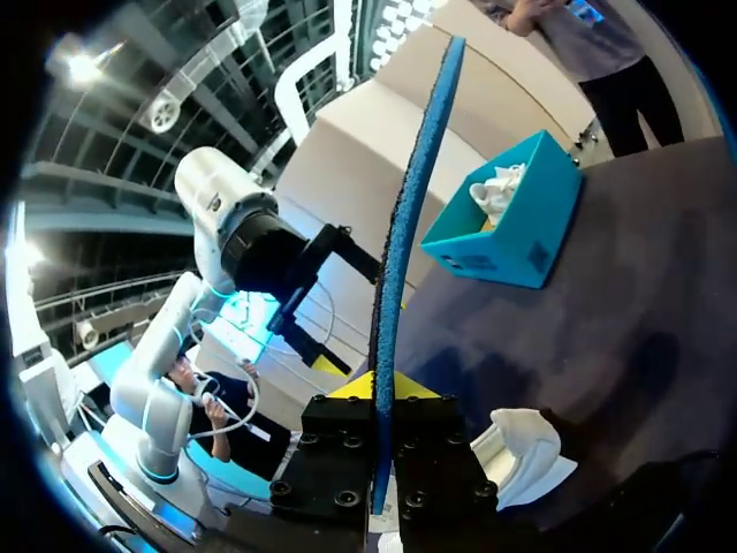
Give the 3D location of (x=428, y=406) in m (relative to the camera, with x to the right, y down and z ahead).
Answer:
(0.016, 0.045, 0.080)

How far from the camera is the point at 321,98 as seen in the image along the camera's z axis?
4.70 metres

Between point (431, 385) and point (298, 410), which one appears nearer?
point (431, 385)

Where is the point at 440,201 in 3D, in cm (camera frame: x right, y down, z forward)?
(39.0, -57.8, 160.1)

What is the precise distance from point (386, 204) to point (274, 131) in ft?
16.94

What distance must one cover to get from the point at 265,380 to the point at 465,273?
2.02 metres

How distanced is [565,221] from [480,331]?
277 mm

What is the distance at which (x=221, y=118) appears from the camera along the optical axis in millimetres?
3011

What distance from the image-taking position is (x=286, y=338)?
243 millimetres

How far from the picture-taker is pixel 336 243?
236 millimetres

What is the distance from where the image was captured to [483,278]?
0.54 meters

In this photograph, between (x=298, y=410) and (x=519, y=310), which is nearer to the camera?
(x=519, y=310)

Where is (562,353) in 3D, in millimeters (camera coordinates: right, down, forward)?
(236, 92, 249)

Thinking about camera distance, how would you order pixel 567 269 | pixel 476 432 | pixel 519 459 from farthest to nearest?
pixel 567 269 → pixel 476 432 → pixel 519 459

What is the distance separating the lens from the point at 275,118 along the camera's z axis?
441.3 centimetres

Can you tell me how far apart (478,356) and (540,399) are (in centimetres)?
17.0

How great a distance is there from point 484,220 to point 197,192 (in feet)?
2.45

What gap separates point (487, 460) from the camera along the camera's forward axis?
0.668 feet

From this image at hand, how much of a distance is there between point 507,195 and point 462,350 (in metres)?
0.36

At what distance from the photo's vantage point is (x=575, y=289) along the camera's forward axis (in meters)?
0.28

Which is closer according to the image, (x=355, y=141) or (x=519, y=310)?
(x=519, y=310)

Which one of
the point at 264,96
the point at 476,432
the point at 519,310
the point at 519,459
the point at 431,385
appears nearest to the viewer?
the point at 519,459

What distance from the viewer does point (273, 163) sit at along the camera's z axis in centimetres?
541.2
